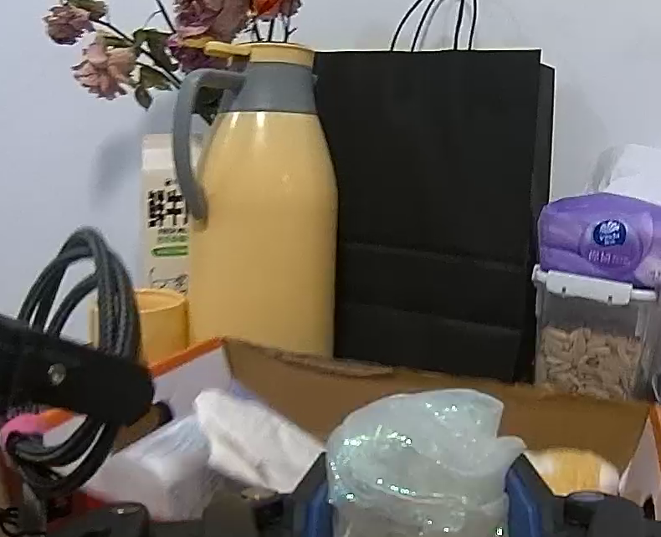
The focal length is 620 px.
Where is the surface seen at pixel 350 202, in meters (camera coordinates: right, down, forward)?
(0.019, -0.068, 0.640)

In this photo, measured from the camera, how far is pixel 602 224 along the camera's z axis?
1.606 feet

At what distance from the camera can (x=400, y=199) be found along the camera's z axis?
2.002 feet

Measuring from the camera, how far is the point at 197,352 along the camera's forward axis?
449 mm

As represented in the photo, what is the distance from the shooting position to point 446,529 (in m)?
0.114

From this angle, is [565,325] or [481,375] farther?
[481,375]

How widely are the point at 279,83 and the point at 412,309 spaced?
0.830 feet

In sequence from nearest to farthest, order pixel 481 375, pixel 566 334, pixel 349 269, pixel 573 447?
pixel 573 447, pixel 566 334, pixel 481 375, pixel 349 269

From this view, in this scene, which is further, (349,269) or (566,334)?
(349,269)

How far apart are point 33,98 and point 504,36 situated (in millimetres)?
829

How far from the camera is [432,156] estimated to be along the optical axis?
1.928 ft

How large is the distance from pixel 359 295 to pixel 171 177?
24.0 cm

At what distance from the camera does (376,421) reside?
0.440ft

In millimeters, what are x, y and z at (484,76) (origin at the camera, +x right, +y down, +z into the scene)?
(138, -180, 546)

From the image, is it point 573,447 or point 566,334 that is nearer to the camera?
point 573,447

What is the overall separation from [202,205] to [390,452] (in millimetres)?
417

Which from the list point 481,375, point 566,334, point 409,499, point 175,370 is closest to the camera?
point 409,499

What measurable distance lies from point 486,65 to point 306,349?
30.8 cm

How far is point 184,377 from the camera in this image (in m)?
0.430

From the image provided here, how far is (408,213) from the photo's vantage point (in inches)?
23.90

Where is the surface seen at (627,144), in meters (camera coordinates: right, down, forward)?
(0.305, -0.136, 0.588)

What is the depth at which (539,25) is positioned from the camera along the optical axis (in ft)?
2.020

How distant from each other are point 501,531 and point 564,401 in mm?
289
